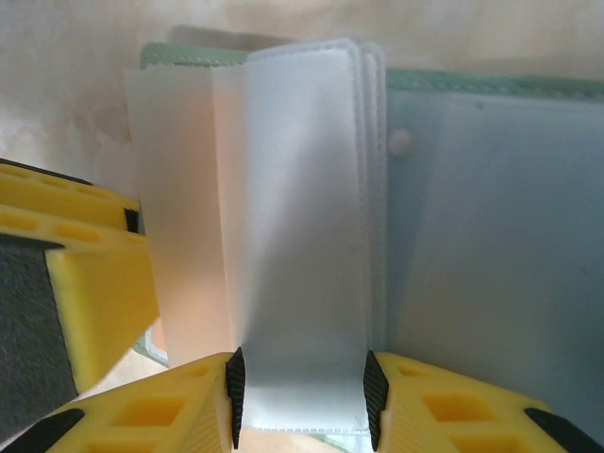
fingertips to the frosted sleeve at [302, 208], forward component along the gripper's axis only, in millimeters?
17 millimeters.
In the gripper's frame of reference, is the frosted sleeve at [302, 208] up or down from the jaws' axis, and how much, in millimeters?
37 millimeters up.
